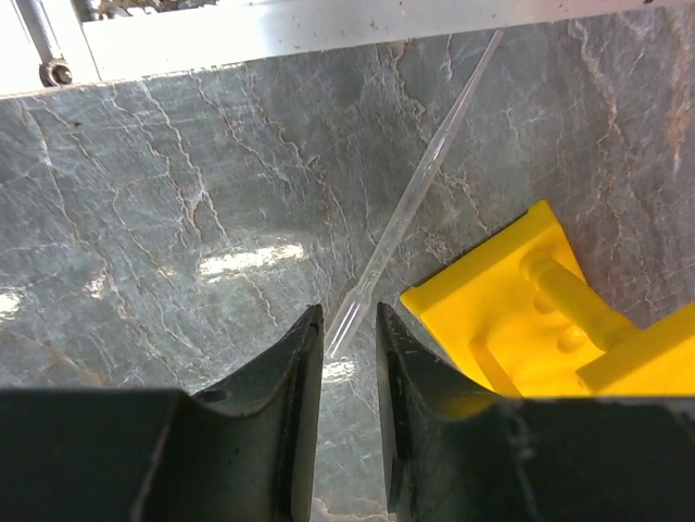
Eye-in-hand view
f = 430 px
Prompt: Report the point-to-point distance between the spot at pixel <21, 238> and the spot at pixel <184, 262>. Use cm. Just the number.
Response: 6.1

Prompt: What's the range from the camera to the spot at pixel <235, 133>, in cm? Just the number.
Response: 16.0

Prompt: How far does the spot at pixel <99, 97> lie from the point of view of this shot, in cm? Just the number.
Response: 14.8

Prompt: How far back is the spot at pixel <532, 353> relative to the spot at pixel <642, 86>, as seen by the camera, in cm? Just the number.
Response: 3.7

